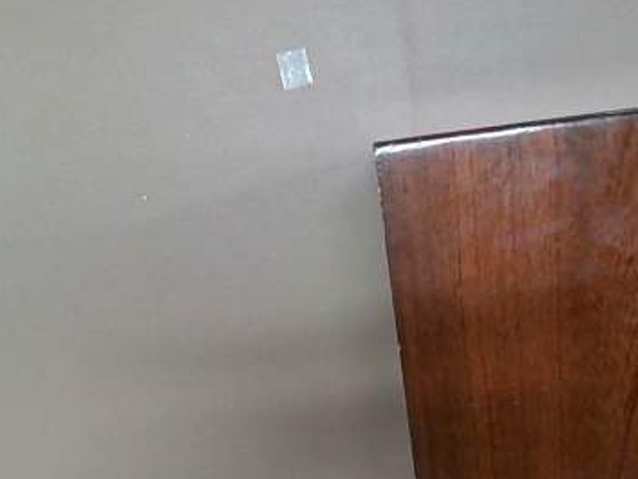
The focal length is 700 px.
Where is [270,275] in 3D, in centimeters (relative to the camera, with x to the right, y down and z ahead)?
(-4.1, 3.1, 59.8)

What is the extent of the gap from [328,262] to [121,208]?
18.0cm

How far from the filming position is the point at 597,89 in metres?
0.56

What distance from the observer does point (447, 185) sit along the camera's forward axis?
373 millimetres

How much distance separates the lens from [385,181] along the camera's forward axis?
0.38 m

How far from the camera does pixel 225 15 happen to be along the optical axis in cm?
57.9

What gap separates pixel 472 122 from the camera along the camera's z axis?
571 millimetres

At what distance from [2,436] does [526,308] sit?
494mm

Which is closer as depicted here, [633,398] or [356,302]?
[633,398]

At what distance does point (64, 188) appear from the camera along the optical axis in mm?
606

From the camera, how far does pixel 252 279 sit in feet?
1.97

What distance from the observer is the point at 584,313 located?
37.4cm

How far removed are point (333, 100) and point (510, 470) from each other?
0.33 m

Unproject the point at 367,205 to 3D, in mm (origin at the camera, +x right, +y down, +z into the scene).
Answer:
(41, -28, 585)

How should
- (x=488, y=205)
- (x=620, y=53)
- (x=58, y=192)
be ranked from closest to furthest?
(x=488, y=205) < (x=620, y=53) < (x=58, y=192)

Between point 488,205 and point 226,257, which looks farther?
point 226,257

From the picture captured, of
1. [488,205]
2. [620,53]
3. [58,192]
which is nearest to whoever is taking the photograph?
[488,205]

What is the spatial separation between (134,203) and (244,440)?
8.91 inches

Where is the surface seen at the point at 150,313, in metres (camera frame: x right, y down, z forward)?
(-0.145, 0.065, 0.611)

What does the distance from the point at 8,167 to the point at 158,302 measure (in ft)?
0.56

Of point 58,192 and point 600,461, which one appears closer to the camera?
point 600,461

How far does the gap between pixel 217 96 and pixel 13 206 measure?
201 millimetres

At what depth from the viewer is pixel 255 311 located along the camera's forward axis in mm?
603
